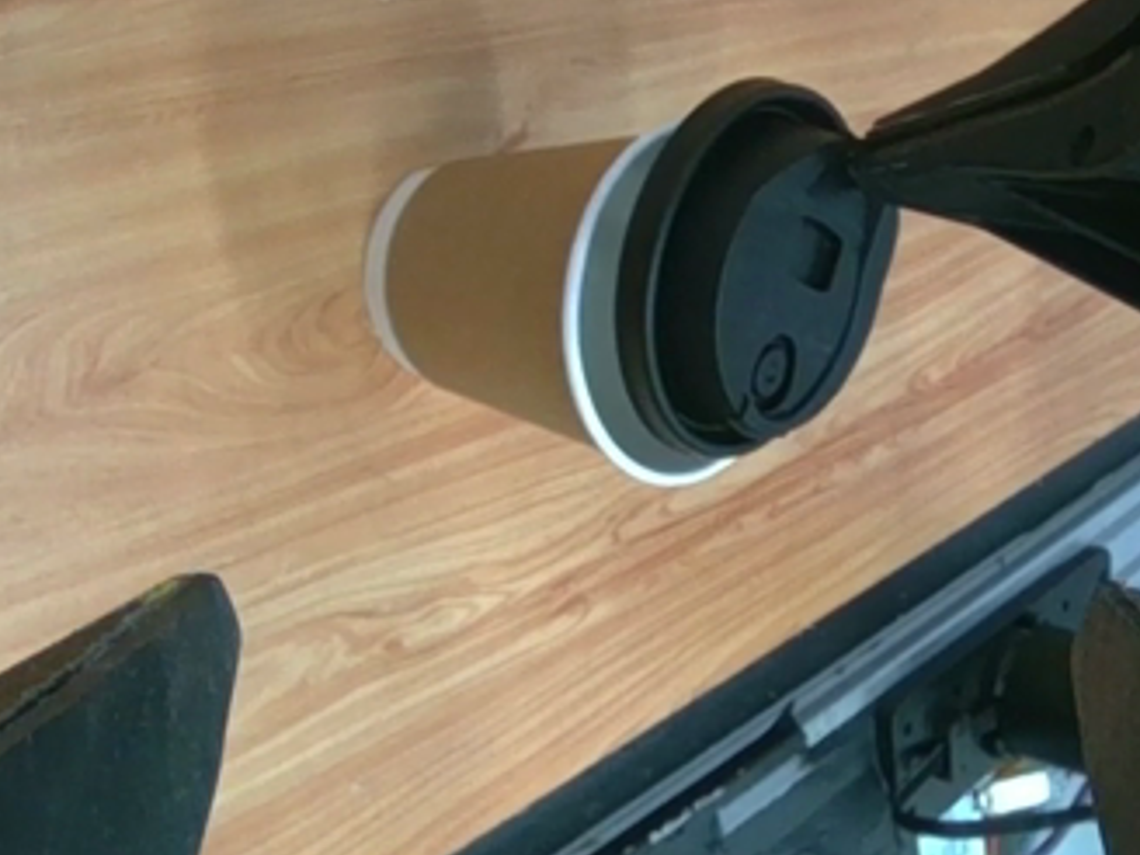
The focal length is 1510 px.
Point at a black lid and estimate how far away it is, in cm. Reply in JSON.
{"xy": [759, 234], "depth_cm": 32.8}
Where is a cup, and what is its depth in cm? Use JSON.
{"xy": [502, 234], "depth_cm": 35.9}
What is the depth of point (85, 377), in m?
0.348
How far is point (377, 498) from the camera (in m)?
0.418
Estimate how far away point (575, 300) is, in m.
0.333
